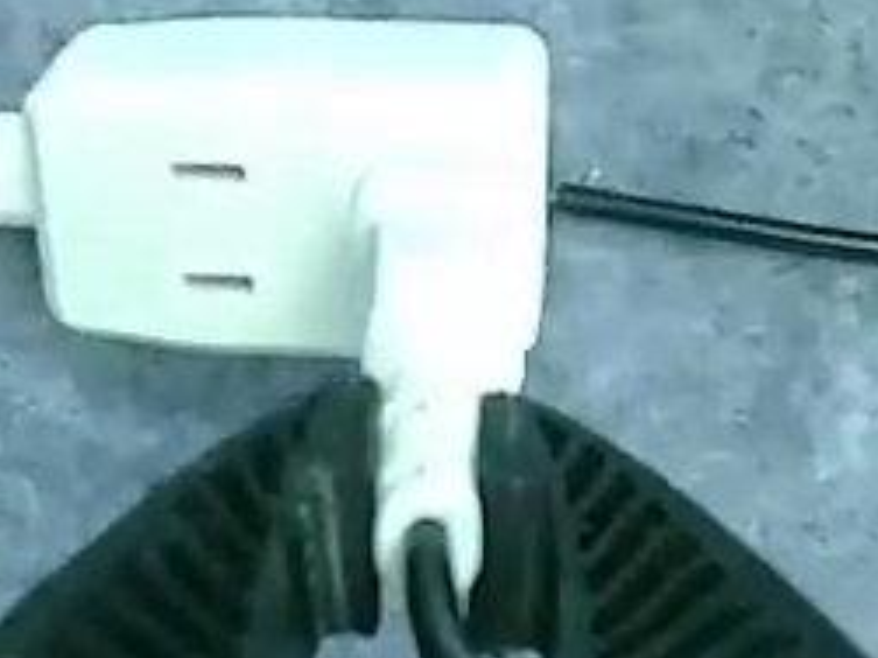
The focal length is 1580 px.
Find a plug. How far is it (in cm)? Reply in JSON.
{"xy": [442, 313], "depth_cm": 13.2}
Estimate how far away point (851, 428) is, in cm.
17.7
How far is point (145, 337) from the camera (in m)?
0.152
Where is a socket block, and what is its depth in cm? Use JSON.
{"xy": [257, 173], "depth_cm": 14.4}
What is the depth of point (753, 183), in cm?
16.6
